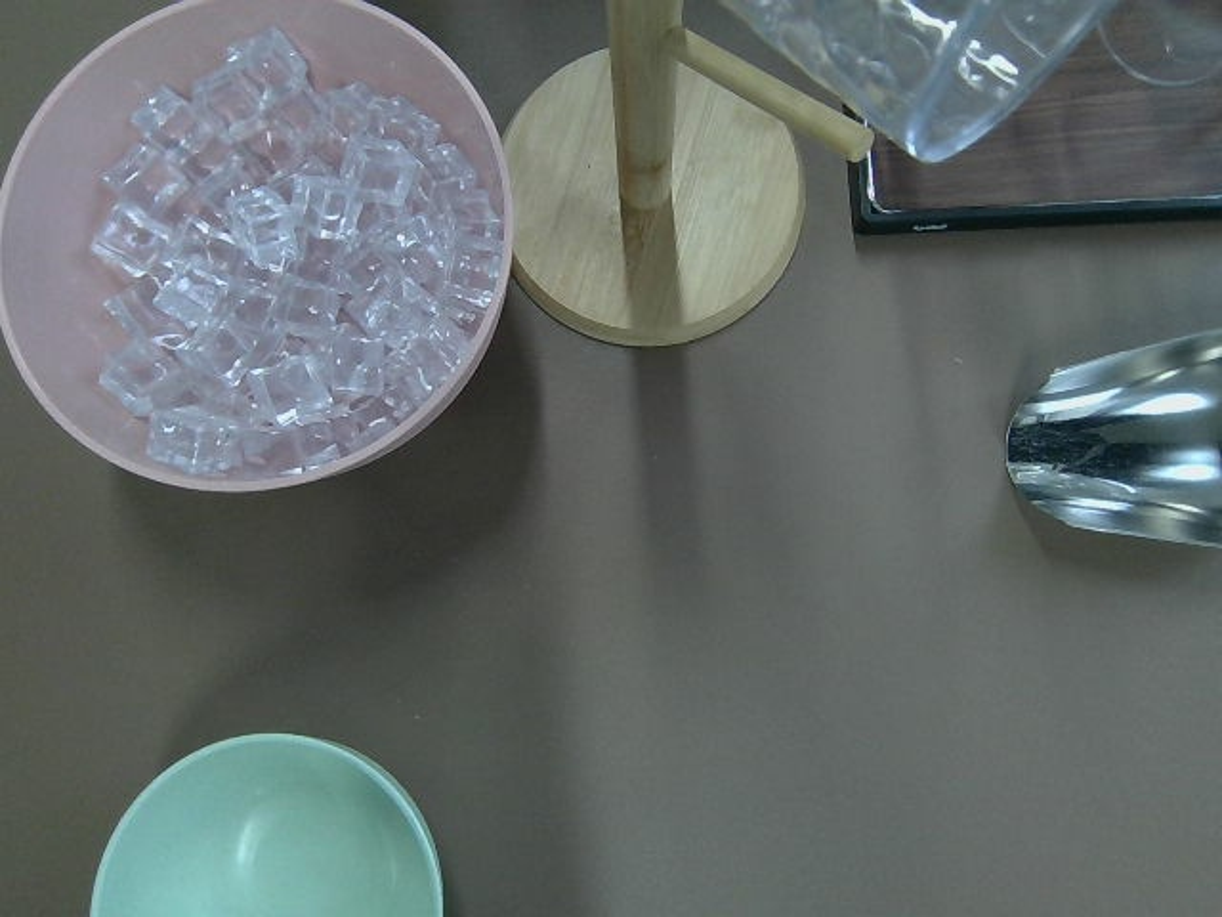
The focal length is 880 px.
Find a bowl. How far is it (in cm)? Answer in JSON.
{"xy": [266, 841], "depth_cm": 39.6}
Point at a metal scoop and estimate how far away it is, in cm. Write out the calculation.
Pixel: (1125, 442)
Endpoints: (1114, 354), (1114, 533)
Span in the image = 533 - 354 = 179 px
Real span ≈ 8.0 cm
Distance = focal length · real span / span in the image = 880 · 8.0 / 179 = 39.3 cm
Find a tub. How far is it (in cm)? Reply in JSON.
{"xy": [58, 363], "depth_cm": 34.3}
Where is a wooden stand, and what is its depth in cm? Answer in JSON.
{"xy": [657, 209], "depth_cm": 42.1}
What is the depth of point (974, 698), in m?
0.396
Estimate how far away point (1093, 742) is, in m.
0.393
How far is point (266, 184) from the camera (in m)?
0.384
